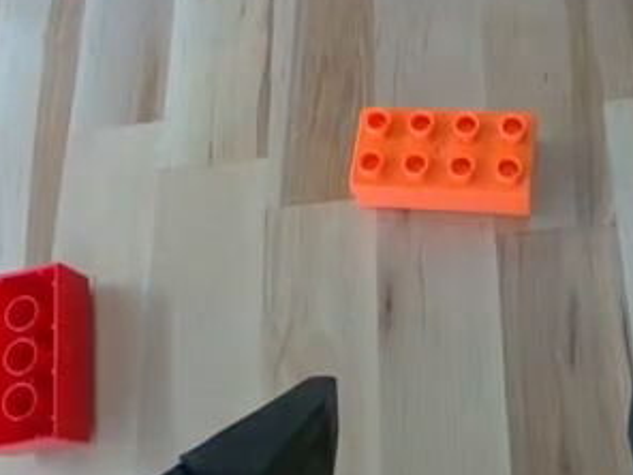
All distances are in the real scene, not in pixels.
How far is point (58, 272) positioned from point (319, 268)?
0.09 metres

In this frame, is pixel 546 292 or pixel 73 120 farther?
pixel 73 120

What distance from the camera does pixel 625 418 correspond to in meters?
0.21

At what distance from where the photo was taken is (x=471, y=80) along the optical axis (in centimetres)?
27.3

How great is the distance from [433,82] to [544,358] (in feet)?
0.39

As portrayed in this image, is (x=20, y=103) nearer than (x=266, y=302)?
No

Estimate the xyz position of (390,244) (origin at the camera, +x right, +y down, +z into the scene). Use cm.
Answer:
(2.8, 0.3, 25.9)

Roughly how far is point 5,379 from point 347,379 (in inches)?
4.77

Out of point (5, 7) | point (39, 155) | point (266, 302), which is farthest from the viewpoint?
point (5, 7)

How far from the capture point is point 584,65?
26.1cm

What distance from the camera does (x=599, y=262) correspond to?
232mm

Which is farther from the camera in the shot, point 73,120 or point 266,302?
point 73,120

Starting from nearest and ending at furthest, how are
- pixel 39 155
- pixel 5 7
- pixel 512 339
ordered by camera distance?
pixel 512 339
pixel 39 155
pixel 5 7

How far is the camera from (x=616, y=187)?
0.787 ft

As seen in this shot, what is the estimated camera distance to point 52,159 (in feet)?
1.05

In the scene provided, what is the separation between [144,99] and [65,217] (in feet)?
0.20

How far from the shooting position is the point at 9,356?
264mm

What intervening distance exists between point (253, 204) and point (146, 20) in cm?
10.9

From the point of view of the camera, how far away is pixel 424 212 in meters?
0.26

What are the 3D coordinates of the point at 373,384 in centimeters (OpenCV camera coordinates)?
(2.0, 5.2, 24.2)

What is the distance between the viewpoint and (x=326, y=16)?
0.998 ft

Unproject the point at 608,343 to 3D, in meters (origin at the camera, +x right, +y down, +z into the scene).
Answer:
(0.099, 0.036, 0.221)
